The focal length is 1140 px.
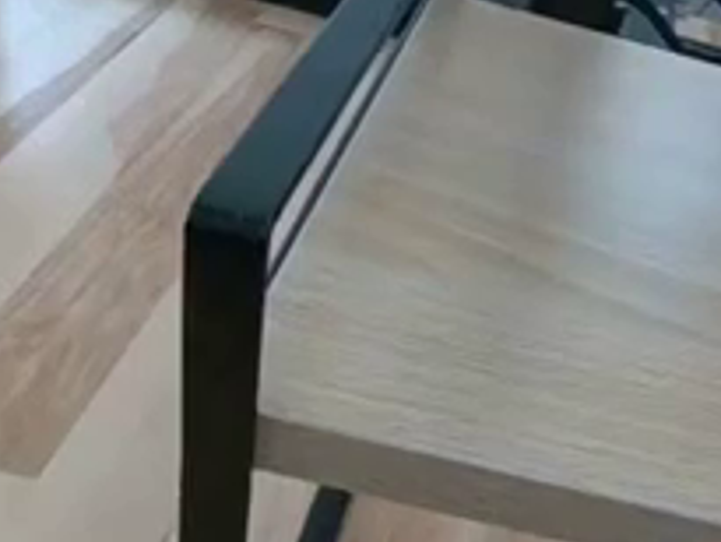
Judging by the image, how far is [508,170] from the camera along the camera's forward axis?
25.1 centimetres

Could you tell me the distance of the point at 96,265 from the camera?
1.538 ft

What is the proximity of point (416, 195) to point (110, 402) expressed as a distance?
20.0 centimetres

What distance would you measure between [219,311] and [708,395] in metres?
0.086

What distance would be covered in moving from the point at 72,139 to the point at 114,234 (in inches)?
3.00

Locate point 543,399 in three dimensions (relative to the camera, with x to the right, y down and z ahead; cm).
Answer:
(3.1, 2.1, 18.8)

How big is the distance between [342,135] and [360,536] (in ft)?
0.508

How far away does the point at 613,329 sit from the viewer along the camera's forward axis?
0.207 meters

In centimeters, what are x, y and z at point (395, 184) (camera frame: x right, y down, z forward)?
(0.8, -1.7, 24.1)

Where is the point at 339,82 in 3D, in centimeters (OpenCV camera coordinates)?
(-0.2, -3.1, 19.8)

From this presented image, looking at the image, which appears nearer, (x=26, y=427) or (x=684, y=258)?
(x=684, y=258)

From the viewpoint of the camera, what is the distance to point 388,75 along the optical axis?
0.284 metres

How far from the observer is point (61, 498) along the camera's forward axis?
36.3cm

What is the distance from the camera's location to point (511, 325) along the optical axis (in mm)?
204

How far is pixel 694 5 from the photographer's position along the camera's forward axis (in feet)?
2.574

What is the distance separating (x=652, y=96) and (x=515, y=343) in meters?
0.124

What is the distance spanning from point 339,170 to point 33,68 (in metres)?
0.391

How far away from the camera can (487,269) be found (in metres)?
0.219

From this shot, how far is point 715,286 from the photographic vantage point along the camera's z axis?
0.730 ft
